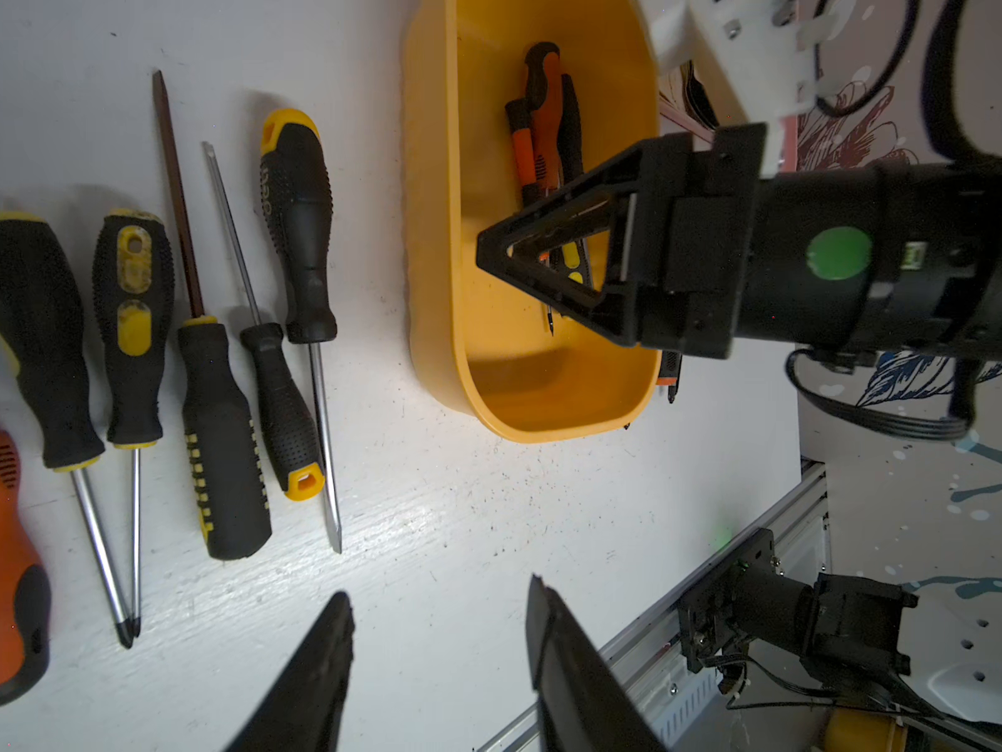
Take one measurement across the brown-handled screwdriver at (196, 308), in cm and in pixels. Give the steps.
Physical span ~ 18.7 cm
Edge pixels: (153, 76), (242, 556)
Span in the image = sqrt((242 - 153)**2 + (556 - 76)**2) = 488 px
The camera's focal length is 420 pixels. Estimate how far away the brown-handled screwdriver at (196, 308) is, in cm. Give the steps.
Depth = focal length * physical span / span in the image = 420 * 18.7 / 488 = 16.1 cm
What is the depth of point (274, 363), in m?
0.186
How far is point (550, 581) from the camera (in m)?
0.307
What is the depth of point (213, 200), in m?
0.186
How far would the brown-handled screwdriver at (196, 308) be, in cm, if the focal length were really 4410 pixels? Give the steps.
Depth = focal length * physical span / span in the image = 4410 * 18.7 / 488 = 169.0 cm
